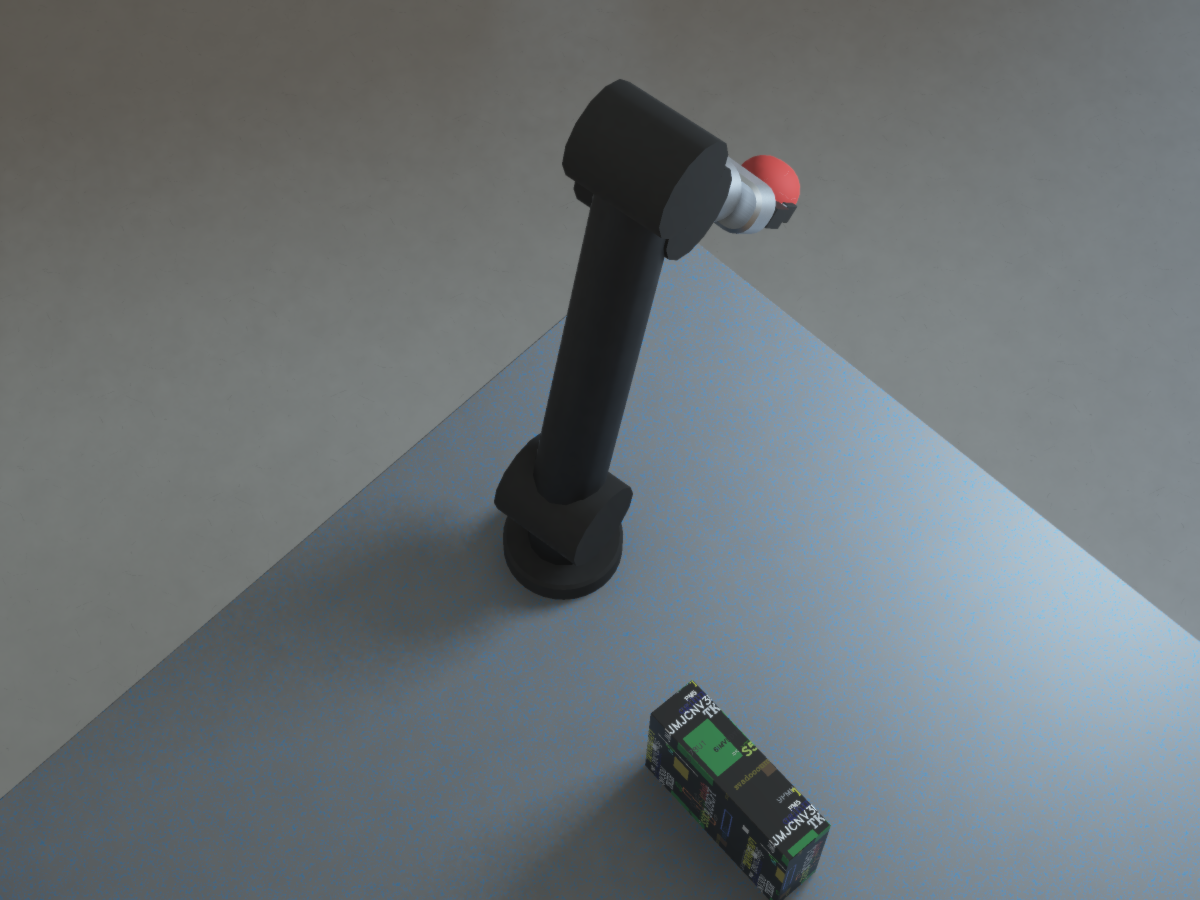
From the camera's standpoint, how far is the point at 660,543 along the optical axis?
2566mm

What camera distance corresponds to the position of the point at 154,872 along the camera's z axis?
7.734 ft

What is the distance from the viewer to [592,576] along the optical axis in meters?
2.50

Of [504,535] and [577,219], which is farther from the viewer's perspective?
[577,219]

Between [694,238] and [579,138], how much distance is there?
199 millimetres

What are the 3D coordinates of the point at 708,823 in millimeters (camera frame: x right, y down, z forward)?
(119, 410, 2366)

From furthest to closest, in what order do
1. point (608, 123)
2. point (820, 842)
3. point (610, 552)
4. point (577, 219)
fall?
point (577, 219) > point (610, 552) > point (820, 842) > point (608, 123)

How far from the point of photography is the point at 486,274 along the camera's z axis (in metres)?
3.84

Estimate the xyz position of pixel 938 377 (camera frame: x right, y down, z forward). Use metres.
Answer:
(0.590, -0.126, 3.755)

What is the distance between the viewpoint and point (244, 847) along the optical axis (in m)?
2.37

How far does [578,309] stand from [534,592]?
468mm

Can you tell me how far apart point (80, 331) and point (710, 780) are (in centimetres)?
189.9

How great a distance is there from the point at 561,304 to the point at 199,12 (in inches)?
37.71

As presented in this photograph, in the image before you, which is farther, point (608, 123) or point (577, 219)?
point (577, 219)

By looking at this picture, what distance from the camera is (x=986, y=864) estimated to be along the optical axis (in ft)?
7.81

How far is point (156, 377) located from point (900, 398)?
4.226 ft

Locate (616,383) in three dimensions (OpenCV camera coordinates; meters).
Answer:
(0.017, -0.069, 2.246)

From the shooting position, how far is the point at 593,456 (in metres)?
2.33

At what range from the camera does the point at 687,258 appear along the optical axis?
276.7 cm

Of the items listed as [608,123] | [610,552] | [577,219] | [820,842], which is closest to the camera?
[608,123]

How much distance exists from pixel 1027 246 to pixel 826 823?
1.90 meters

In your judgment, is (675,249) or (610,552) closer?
(675,249)

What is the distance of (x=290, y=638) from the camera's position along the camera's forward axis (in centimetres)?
249.6
